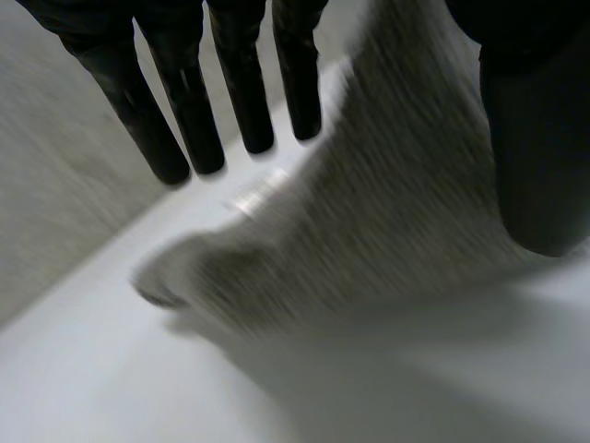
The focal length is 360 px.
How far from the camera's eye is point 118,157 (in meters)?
0.567

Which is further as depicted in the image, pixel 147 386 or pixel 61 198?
pixel 61 198

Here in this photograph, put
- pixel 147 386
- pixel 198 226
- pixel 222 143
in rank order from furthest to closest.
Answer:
pixel 222 143
pixel 198 226
pixel 147 386

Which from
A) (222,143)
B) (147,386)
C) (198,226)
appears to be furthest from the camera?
(222,143)

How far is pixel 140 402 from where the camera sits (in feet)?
0.801

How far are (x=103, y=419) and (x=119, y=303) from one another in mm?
147

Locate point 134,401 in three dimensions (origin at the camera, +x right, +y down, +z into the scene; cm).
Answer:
(-11.2, 12.3, 24.8)

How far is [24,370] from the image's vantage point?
0.358 meters

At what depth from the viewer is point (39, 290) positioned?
20.16 inches

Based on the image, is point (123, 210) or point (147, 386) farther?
point (123, 210)

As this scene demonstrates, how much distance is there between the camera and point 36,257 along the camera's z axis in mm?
510

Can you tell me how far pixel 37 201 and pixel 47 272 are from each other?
4.04 inches

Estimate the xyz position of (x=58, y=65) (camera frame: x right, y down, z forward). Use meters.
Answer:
(-0.339, -0.228, 0.513)

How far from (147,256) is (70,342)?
4.86 inches

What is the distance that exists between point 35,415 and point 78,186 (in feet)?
1.131

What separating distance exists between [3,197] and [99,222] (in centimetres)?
12.1

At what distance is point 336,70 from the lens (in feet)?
2.507

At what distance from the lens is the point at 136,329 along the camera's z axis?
31.9 centimetres

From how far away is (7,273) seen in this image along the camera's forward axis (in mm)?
491

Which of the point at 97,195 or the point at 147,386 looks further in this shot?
the point at 97,195

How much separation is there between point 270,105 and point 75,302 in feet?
1.630

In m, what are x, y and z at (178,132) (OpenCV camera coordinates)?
(-0.203, -0.159, 0.624)

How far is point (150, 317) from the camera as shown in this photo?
0.324 m
